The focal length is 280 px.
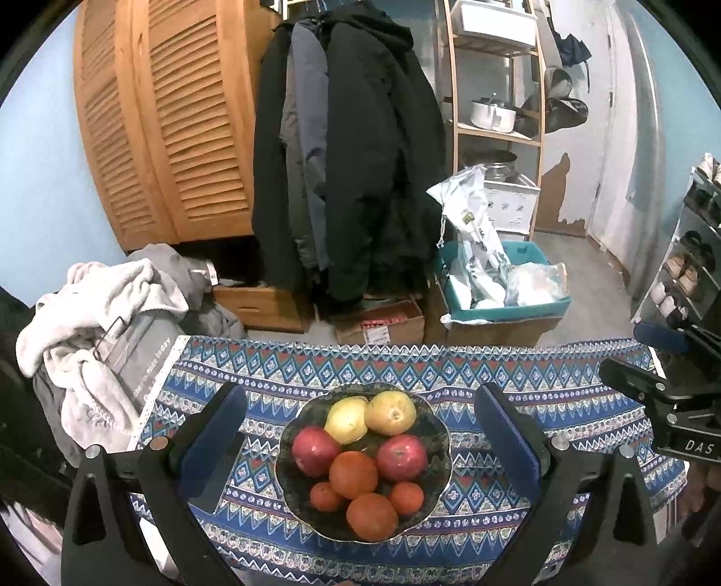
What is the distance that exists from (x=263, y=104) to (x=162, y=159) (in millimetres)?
376

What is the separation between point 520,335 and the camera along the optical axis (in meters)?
0.654

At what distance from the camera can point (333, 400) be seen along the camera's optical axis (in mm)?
401

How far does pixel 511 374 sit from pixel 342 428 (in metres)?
0.311

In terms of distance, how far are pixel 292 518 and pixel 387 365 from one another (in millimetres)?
303

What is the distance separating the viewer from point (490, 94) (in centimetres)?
72.7

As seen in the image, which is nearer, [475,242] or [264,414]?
[264,414]

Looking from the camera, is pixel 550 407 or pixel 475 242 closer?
pixel 550 407

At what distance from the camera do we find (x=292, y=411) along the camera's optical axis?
44.3 centimetres

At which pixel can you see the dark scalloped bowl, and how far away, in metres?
(440, 455), 0.321 metres

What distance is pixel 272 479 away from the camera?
35.0cm

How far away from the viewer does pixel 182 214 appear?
0.716m

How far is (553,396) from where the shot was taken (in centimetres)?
39.9

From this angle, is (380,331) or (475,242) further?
(380,331)

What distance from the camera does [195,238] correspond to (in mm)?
773

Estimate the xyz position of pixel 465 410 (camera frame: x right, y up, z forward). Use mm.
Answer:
(167, -167, 389)

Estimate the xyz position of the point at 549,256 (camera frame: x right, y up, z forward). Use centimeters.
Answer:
(112.9, 28.3, 134.2)

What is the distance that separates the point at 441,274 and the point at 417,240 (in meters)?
0.108
